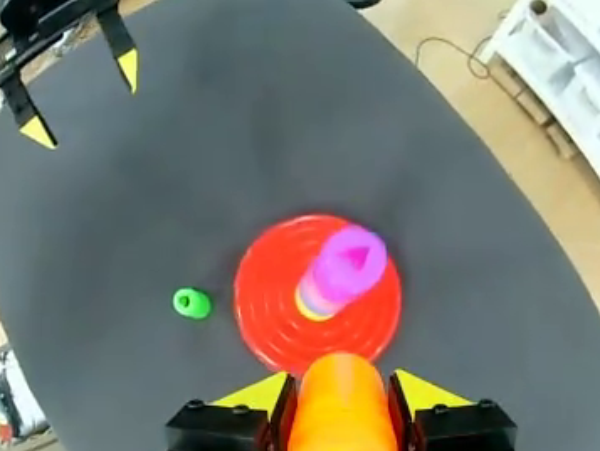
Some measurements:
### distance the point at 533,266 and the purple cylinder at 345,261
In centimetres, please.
34.2 cm

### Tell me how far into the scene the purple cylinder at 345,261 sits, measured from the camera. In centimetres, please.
16.6 cm

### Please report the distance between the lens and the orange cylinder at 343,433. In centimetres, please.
8.1 cm

